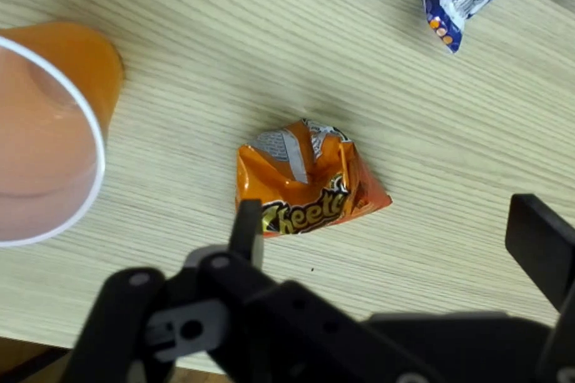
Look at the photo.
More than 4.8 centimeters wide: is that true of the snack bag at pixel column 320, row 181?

Yes.

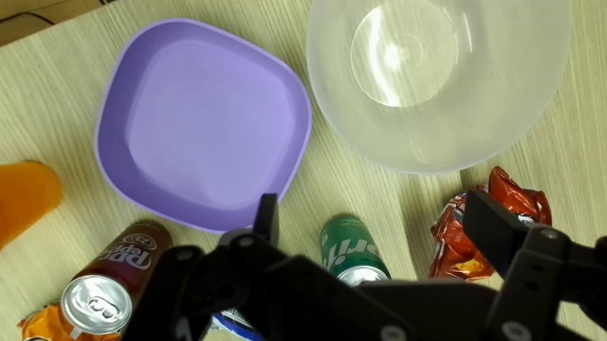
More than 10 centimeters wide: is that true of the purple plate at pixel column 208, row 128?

Yes.

